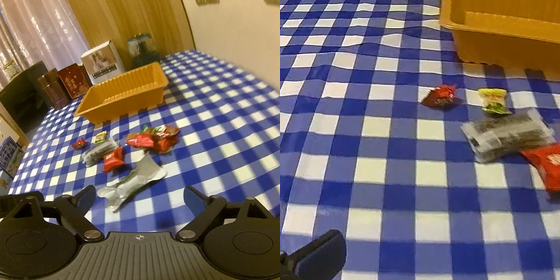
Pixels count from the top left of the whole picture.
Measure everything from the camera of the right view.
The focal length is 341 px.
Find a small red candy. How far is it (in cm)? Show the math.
Position in the image: (440, 96)
Edge pixels: (424, 96), (455, 96)
Apparent size = 455 - 424 = 31 px
True size ~ 3.4 cm
Depth = focal length * true size / apparent size = 341 * 3.4 / 31 = 37.4 cm
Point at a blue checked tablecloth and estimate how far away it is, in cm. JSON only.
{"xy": [330, 145], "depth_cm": 31.4}
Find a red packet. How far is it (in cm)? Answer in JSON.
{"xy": [555, 166], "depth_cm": 30.0}
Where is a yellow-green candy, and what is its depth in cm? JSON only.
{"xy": [494, 100], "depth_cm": 37.5}
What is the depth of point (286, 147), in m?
0.305
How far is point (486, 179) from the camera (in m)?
0.313
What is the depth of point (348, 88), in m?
0.373
